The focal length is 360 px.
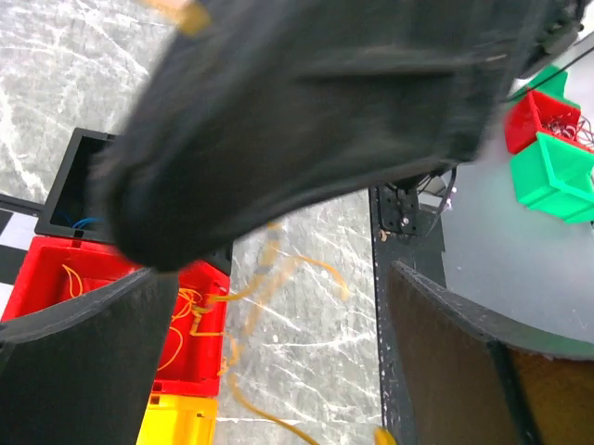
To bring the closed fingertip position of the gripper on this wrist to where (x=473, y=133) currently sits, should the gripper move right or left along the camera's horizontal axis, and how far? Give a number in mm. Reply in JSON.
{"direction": "right", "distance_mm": 50}

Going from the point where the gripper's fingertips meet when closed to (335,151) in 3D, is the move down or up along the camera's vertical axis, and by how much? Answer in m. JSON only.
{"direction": "up", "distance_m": 0.032}

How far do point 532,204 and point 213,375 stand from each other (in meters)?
0.627

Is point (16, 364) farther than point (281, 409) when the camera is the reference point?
No

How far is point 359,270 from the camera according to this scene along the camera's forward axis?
1.622 ft

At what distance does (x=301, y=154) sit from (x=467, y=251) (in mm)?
578

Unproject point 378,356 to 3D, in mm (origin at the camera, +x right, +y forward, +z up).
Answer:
(102, 449, -163)

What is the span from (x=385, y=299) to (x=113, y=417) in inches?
16.87

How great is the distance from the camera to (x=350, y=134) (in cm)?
7.6

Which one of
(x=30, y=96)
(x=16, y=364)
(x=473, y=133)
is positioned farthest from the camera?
(x=30, y=96)

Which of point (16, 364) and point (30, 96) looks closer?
point (16, 364)

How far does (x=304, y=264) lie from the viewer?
0.471m

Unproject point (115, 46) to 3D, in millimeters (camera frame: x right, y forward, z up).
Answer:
(-263, 524, 260)

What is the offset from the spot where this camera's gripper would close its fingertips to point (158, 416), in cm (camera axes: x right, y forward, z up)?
(-12.6, 19.6, -16.7)

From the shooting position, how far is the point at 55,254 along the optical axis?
32.1 centimetres

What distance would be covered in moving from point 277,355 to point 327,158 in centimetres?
37.6

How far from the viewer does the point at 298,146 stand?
0.061 meters

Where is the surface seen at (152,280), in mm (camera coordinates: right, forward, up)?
(-48, 123, -19)

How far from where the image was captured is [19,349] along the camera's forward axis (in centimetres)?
6.4

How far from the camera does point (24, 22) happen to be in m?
0.491

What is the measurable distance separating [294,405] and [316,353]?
62 millimetres

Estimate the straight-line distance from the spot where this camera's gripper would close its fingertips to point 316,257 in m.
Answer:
0.334

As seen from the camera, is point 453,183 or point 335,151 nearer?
point 335,151

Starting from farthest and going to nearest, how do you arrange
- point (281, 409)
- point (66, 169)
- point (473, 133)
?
point (281, 409)
point (66, 169)
point (473, 133)

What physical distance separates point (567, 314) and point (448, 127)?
662 millimetres

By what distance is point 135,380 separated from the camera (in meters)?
0.111

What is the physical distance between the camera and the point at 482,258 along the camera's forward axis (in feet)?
1.889
